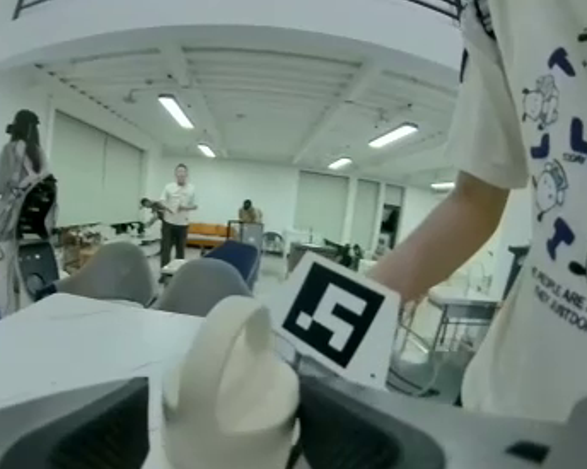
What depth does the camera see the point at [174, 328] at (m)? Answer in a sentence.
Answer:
From the lens, the point at [174, 328] is about 0.437 m away.
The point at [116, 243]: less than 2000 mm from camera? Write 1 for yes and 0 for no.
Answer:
1
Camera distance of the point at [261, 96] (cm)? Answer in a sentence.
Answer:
The estimated depth of the point at [261, 96] from the camera is 343.5 cm.
